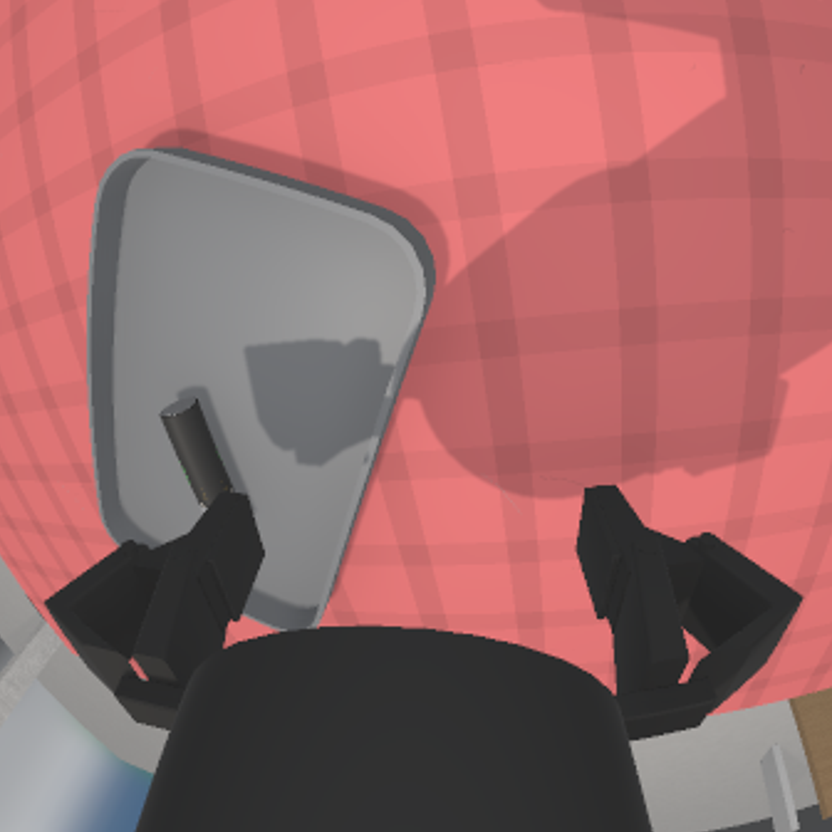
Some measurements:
Q1. wrist cam: the tray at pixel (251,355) above or below the jaws' center line, how far
Give it in meters.
A1. up 0.037 meters

Q2. In the wrist cam view, is the battery up or down from where the gripper points, and by how much (meters)?
A2. up 0.007 meters

Q3. how much sideways and how much vertical for the gripper to target the spot at pixel (73,241)
Give it in meters.
A3. left 0.125 meters, then up 0.078 meters

Q4. How big is the sideways gap from the hand to the battery, and which way (meters)?
A4. left 0.073 meters

